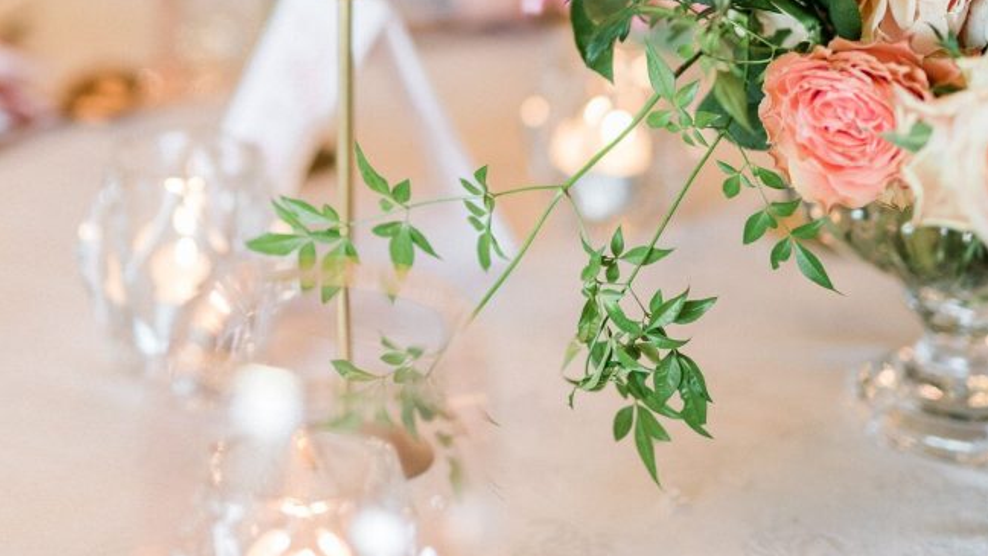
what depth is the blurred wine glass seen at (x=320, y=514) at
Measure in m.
0.842 metres
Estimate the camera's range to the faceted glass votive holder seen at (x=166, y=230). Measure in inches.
43.9 inches
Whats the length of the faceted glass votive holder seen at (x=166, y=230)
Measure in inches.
3.5 inches
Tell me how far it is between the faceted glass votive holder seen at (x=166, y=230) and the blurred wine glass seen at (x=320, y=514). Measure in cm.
28.7 centimetres
